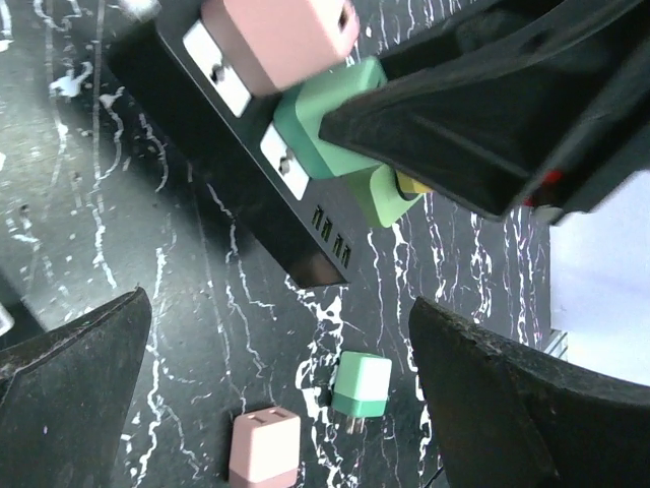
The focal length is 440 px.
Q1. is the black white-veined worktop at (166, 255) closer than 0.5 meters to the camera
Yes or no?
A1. Yes.

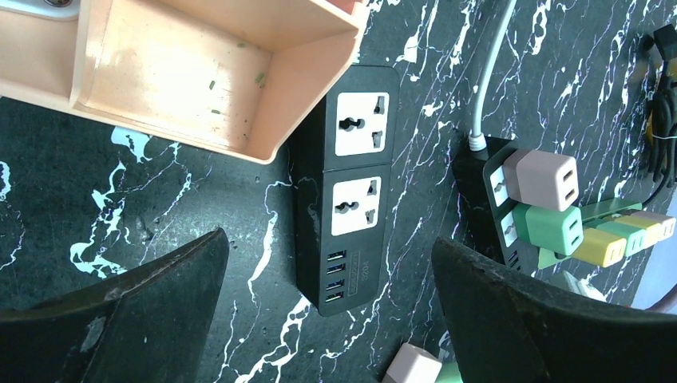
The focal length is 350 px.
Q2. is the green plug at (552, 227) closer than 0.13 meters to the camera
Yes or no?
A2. No.

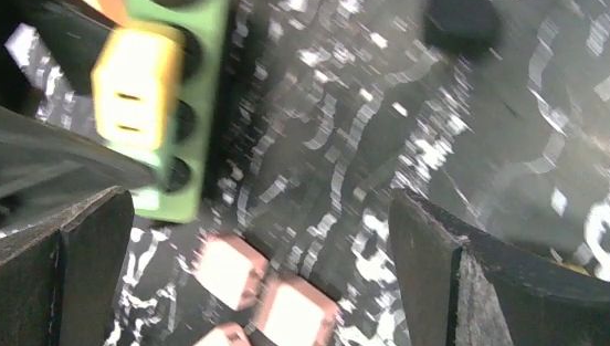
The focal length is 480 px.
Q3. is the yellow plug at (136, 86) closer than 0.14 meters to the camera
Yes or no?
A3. No.

